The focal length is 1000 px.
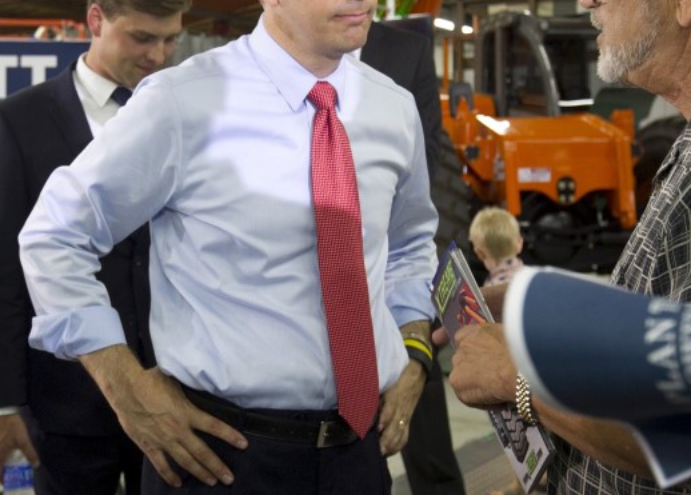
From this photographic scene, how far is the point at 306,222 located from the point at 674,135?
8.15 m

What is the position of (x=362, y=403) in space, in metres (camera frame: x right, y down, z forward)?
(0.03, 0.24, 1.57)

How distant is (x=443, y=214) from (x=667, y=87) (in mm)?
4373

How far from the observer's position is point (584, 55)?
831 cm

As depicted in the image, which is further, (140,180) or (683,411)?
(140,180)

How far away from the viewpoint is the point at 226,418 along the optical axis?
154 cm

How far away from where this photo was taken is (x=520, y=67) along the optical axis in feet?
26.6

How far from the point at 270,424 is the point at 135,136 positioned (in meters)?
0.48

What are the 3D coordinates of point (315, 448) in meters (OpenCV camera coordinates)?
(-0.05, 0.31, 1.56)

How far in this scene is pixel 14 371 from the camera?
217 centimetres

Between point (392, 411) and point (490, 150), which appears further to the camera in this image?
point (490, 150)

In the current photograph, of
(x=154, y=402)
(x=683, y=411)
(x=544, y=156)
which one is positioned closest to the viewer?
(x=683, y=411)

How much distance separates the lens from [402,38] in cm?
276

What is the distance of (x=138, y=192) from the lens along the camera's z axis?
1.53 meters

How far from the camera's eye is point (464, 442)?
5.37 m

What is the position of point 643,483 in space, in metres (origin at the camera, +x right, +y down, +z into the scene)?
(0.36, 0.29, 1.24)

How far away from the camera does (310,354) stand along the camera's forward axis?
1.56 meters

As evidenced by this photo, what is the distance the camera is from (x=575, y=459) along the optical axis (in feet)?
4.49

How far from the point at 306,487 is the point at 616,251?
267 inches

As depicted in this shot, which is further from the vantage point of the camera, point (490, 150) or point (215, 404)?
point (490, 150)

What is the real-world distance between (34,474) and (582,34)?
690 centimetres

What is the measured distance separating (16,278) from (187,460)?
0.91 metres

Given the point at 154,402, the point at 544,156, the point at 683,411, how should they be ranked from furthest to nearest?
1. the point at 544,156
2. the point at 154,402
3. the point at 683,411
